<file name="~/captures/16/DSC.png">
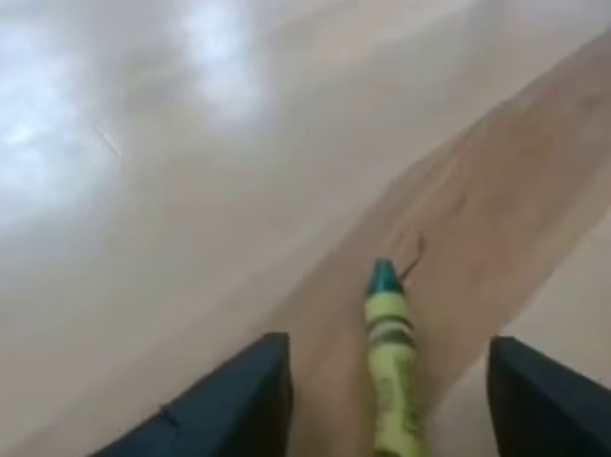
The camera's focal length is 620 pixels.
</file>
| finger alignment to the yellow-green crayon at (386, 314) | 0 cm to the left / 1 cm up. |
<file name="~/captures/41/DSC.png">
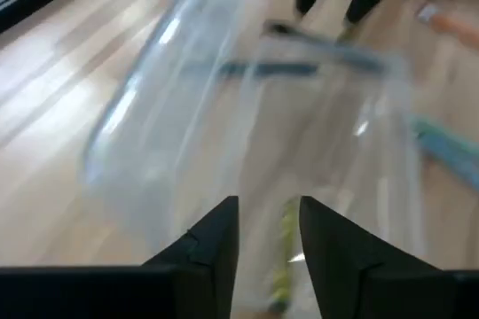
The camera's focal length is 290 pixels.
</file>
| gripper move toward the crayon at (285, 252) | 2 cm to the right / 7 cm down / 6 cm forward. |
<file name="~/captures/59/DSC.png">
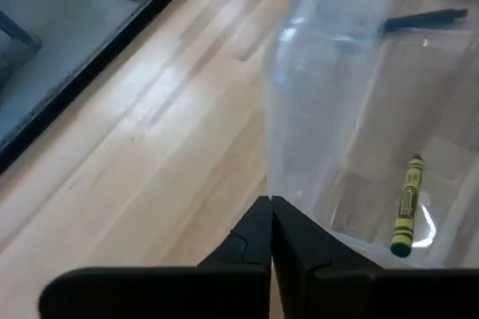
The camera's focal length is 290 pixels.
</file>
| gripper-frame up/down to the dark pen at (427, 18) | 9 cm up. |
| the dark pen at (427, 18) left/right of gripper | Right. |
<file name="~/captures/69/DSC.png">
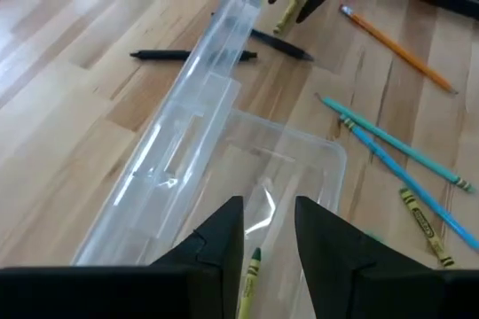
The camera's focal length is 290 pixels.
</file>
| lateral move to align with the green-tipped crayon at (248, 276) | 1 cm to the left. |
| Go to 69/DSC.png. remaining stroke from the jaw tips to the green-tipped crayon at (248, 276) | 10 cm. |
